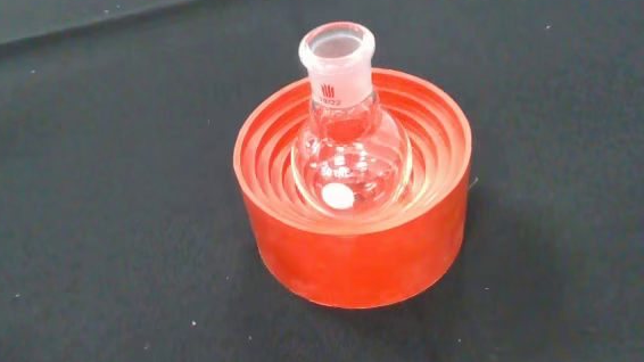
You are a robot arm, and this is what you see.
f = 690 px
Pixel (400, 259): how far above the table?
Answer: around 2.8 cm
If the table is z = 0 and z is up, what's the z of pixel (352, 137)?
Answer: around 6.2 cm
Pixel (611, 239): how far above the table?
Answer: around 0.0 cm
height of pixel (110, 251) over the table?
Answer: around 0.0 cm
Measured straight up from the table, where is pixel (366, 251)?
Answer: around 3.8 cm
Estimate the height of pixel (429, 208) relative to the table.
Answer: around 4.8 cm
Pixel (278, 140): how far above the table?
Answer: around 3.9 cm
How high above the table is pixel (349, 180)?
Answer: around 4.6 cm
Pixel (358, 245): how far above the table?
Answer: around 4.2 cm
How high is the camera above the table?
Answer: around 24.4 cm
